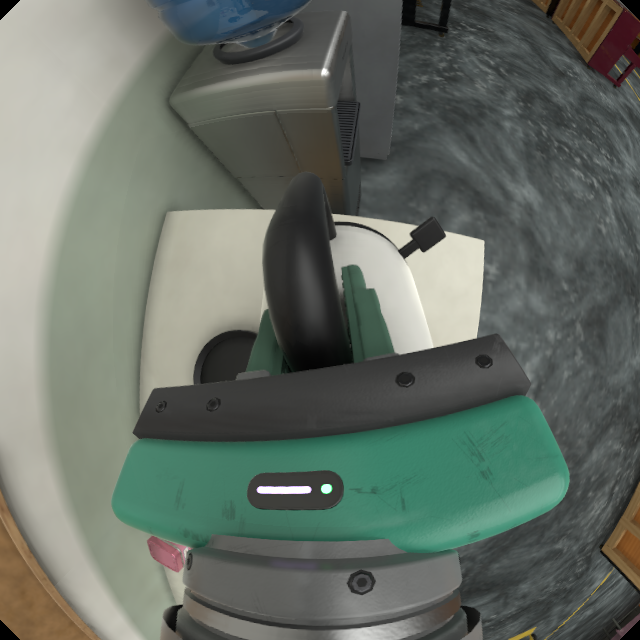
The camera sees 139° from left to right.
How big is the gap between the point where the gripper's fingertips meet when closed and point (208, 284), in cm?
33.9

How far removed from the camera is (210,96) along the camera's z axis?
0.327 meters

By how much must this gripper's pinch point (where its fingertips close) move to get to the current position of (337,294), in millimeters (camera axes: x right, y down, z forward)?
(4, 11, -68)

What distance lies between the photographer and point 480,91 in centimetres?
113.0

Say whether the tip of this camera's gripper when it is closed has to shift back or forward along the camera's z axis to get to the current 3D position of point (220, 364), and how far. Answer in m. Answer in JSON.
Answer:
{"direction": "forward", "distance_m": 0.250}

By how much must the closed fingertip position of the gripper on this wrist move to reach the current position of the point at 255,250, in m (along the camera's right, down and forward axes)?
(-0.107, -0.095, 0.263)

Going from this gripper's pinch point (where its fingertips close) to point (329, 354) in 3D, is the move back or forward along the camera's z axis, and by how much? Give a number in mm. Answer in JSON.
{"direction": "back", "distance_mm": 68}

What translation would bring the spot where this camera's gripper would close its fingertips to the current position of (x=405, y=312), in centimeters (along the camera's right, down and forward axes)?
(5.1, 1.5, 0.7)

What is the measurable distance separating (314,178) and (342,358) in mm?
110

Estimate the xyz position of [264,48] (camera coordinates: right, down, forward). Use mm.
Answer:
(-95, -464, 272)

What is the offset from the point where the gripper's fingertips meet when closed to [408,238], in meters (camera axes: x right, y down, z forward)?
(0.135, -0.106, 0.226)

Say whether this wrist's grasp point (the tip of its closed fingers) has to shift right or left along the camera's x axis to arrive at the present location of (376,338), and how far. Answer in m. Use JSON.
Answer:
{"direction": "right", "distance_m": 0.018}

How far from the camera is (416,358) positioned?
63 millimetres

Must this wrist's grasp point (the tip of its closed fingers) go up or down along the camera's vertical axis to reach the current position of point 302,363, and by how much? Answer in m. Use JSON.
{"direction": "down", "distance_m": 0.033}

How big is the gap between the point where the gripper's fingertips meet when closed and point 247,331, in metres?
0.264

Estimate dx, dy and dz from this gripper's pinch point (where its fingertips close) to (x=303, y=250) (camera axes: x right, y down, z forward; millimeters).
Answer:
(-6, -1, -74)

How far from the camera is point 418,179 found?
119.8 cm

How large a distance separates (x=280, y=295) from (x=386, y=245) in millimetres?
170

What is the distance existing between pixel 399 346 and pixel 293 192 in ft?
0.301

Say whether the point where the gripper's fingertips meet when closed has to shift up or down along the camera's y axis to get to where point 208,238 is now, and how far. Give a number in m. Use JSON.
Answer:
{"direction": "up", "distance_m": 0.127}
